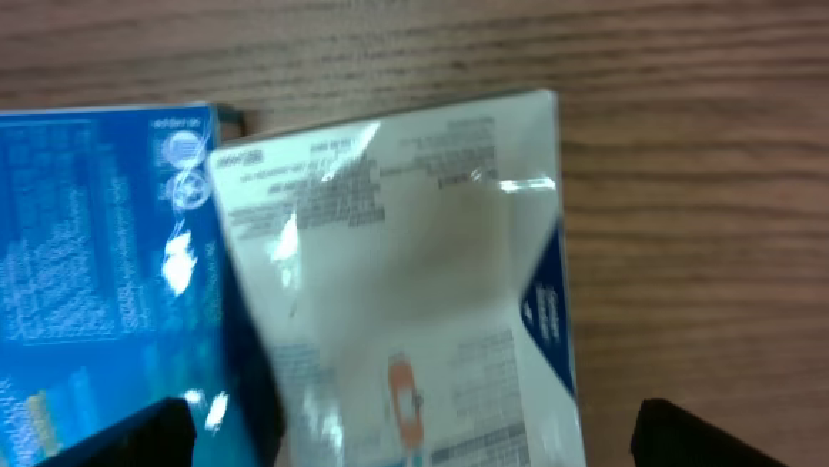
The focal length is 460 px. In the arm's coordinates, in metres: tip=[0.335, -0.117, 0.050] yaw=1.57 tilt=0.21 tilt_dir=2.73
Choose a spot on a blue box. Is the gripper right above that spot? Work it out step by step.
Blue box: pixel (102, 320)
Where the gripper would land: (399, 375)
Error right in the picture ≈ -0.075 m
Error up in the picture ≈ 0.012 m
Picture right, in the arm's axes = (cos(yaw), sin(yaw)) = (cos(1.57), sin(1.57)) = (0.001, 1.000)
Picture up, in the arm's axes = (-sin(yaw), cos(yaw)) = (-1.000, 0.001)
Move = error right × picture right + error up × picture up = -0.075 × (0.001, 1.000) + 0.012 × (-1.000, 0.001) = (-0.012, -0.075) m
Goal = tip + move = (0.335, -0.117) + (-0.012, -0.075) = (0.323, -0.192) m
Length of the move = √((-0.012)² + (-0.075)²) = 0.076 m
Lined up (within 0.02 m)? 0.076 ≥ 0.02, so no
